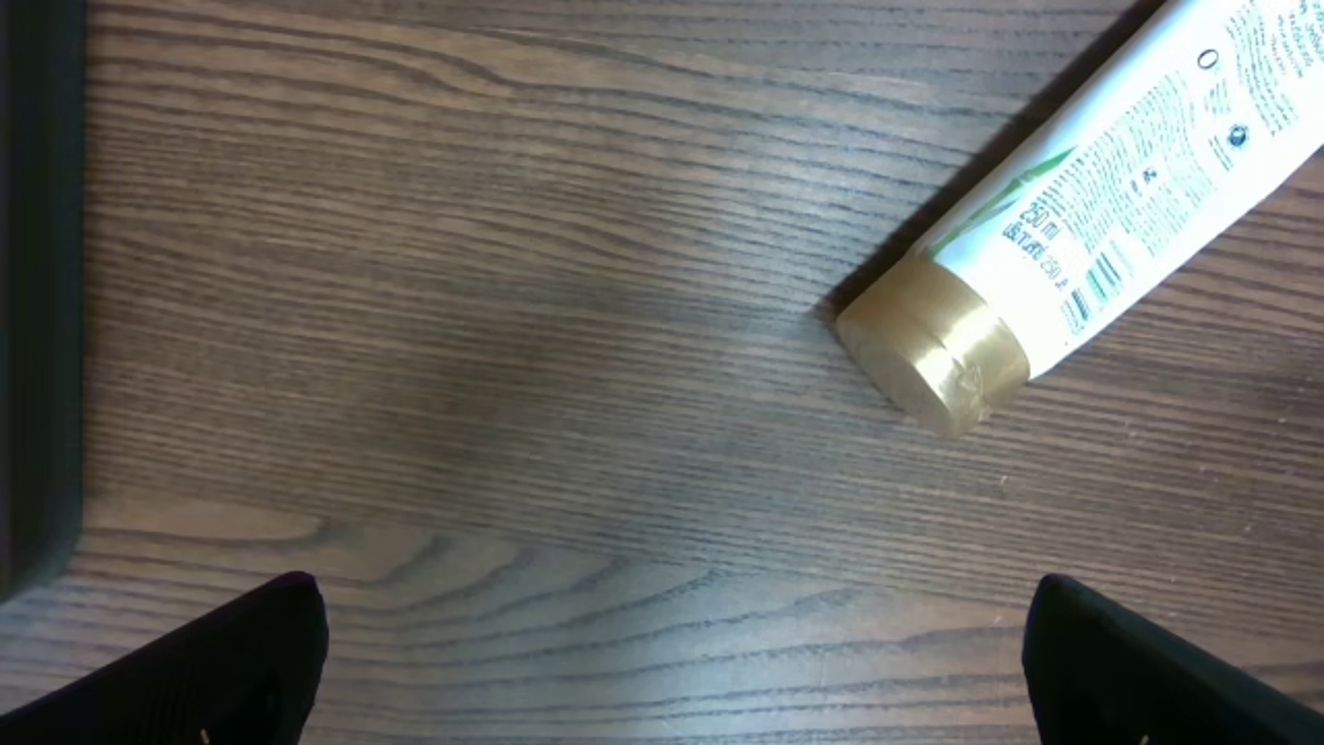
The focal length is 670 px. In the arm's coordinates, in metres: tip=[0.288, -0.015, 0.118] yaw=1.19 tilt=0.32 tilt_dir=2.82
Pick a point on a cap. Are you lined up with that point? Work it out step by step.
Cap: at (931, 342)
Going straight down, the gripper lands at: (670, 423)
Error right in the picture ≈ 0.066 m
Error up in the picture ≈ 0.032 m
Picture right, in the arm's axes = (cos(yaw), sin(yaw)) = (cos(1.19), sin(1.19)) = (0.372, 0.928)
Picture up, in the arm's axes = (-sin(yaw), cos(yaw)) = (-0.928, 0.372)
Move = error right * picture right + error up * picture up = 0.066 * (0.372, 0.928) + 0.032 * (-0.928, 0.372) = (-0.005, 0.073) m
New position = tip + move = (0.288, -0.015) + (-0.005, 0.073) = (0.283, 0.058) m
Length of the move = sqrt((-0.005)^2 + 0.073^2) = 0.073 m
Lined up (within 0.02 m)? 0.073 >= 0.02, so no
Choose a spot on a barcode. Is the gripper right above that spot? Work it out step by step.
Barcode: at (1101, 288)
Going straight down, the gripper lands at: (670, 423)
Error right in the picture ≈ 0.112 m
Error up in the picture ≈ 0.046 m
Picture right, in the arm's axes = (cos(yaw), sin(yaw)) = (cos(1.19), sin(1.19)) = (0.372, 0.928)
Picture up, in the arm's axes = (-sin(yaw), cos(yaw)) = (-0.928, 0.372)
Move = error right * picture right + error up * picture up = 0.112 * (0.372, 0.928) + 0.046 * (-0.928, 0.372) = (-0.001, 0.121) m
New position = tip + move = (0.288, -0.015) + (-0.001, 0.121) = (0.287, 0.106) m
Length of the move = sqrt((-0.001)^2 + 0.121^2) = 0.121 m
Lined up (within 0.02 m)? 0.121 >= 0.02, so no
